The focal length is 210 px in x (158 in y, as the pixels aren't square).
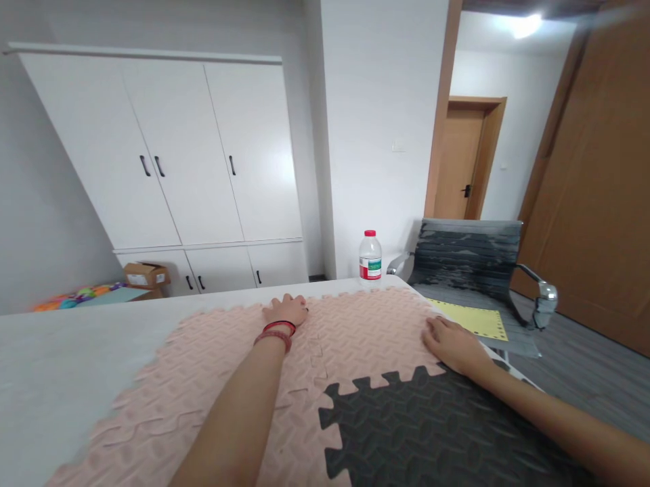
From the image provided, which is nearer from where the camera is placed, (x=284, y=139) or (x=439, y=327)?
(x=439, y=327)

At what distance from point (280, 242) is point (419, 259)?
0.900 m

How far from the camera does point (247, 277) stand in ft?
4.984

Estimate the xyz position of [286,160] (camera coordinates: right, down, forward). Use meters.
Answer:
(-0.214, -0.612, 1.172)

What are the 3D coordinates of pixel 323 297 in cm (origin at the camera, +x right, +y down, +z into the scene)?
(-0.4, 19.9, 58.9)

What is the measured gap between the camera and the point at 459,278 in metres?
1.178

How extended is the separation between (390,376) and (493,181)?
3658 millimetres

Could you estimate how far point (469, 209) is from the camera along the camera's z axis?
319.9cm

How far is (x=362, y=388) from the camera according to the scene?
1.028 ft

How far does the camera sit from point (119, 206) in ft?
3.970

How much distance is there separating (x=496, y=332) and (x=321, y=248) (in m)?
1.427

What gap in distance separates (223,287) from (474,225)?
65.76 inches

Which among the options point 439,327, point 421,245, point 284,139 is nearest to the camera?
point 439,327

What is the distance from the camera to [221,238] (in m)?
1.348

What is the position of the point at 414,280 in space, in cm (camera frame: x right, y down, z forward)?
(54.3, 29.7, 127.1)

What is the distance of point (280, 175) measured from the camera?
120.4 centimetres

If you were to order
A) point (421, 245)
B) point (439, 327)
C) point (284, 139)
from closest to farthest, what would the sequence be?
1. point (439, 327)
2. point (284, 139)
3. point (421, 245)

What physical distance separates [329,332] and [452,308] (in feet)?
2.606

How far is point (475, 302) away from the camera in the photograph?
988 millimetres

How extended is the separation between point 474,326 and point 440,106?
1.400 m

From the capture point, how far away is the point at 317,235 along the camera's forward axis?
1.944 meters

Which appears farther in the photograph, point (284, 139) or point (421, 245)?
point (421, 245)
